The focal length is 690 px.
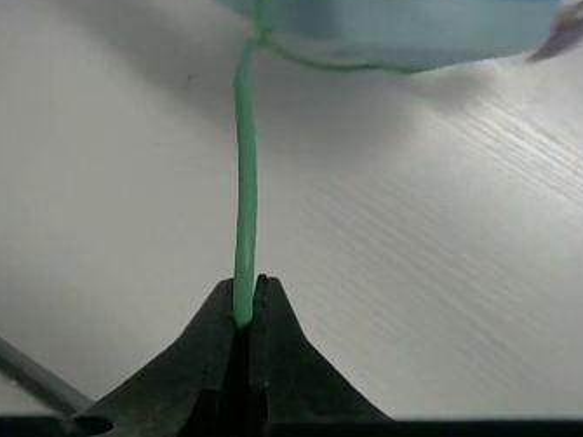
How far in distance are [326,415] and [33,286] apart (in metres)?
0.36

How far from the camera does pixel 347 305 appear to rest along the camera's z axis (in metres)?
0.41

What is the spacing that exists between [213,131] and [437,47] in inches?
6.93

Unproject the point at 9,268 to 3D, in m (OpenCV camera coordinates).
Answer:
(-0.166, 0.030, 0.400)

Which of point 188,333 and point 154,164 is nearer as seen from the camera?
point 188,333

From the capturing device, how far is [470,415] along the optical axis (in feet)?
1.34

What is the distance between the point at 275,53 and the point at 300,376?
1.058 feet

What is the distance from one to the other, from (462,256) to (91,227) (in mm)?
218

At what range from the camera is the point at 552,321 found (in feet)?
1.34

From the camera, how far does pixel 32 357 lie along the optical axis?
1.319 ft

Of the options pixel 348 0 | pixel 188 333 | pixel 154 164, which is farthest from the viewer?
pixel 154 164

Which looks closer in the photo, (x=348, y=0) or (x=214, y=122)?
(x=348, y=0)

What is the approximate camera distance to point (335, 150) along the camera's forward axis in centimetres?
40.3

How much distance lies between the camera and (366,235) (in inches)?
15.93

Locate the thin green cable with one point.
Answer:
(244, 199)

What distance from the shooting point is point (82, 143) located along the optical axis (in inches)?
15.74

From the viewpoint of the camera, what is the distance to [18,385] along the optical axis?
0.40 meters

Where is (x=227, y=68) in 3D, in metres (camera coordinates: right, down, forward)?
(-0.038, -0.088, 0.400)
